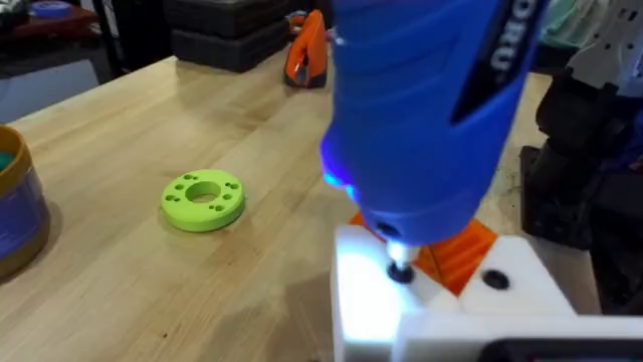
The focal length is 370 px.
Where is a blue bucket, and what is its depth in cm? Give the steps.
Position in the image: (18, 205)
Opposite edges: (25, 142), (25, 266)
Apparent size = 266 - 142 = 124 px
Physical size ≈ 11.2 cm
Distance = focal length · physical size / apparent size = 370 · 11.2 / 124 = 33.4 cm
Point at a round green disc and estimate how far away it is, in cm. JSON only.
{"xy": [203, 199], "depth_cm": 42.1}
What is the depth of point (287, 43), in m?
0.893
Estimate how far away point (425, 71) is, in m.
0.090
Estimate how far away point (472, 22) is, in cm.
8.5
